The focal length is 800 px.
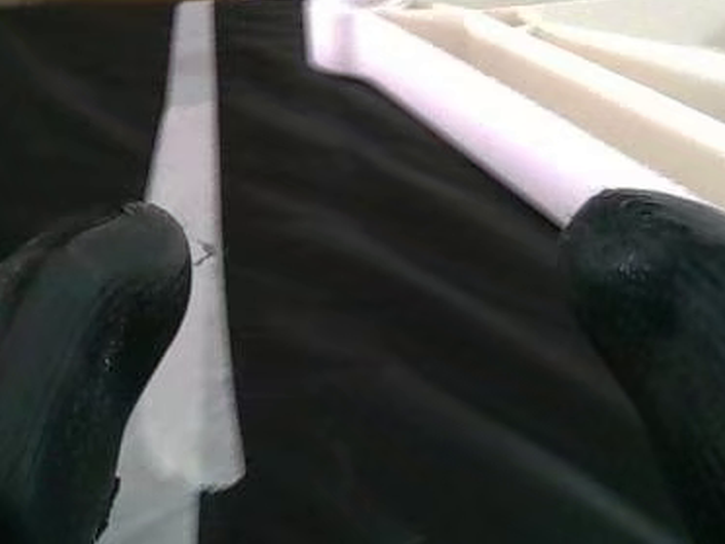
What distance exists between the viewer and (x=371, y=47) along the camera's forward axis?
411 mm

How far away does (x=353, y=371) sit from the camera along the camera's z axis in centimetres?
22.8

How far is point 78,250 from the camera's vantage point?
0.250 ft

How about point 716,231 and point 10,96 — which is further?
point 10,96

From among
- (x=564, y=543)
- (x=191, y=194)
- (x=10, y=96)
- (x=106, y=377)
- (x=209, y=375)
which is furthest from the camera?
(x=10, y=96)

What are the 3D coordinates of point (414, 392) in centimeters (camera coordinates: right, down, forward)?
(1.4, 3.2, 22.1)

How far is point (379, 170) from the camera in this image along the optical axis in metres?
0.337

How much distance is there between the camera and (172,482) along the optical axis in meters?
0.194

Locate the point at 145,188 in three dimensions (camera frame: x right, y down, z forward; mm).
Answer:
(-89, -34, 320)

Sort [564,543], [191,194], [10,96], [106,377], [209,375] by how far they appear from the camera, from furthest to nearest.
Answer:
[10,96]
[191,194]
[209,375]
[564,543]
[106,377]

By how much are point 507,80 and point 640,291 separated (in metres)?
0.328

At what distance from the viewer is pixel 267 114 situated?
15.33 inches

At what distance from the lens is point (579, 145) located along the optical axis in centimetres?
27.1

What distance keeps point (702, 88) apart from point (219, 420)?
27.3 centimetres

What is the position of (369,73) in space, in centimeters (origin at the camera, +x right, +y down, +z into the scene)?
(0.4, -10.7, 42.0)

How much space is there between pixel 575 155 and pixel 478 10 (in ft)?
0.587

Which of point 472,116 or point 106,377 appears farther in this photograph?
point 472,116

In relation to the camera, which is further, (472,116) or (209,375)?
(472,116)

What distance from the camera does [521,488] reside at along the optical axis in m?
0.194

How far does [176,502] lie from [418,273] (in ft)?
0.378

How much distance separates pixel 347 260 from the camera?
0.907ft

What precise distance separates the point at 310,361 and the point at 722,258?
0.541ft

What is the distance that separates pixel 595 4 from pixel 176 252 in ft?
1.355
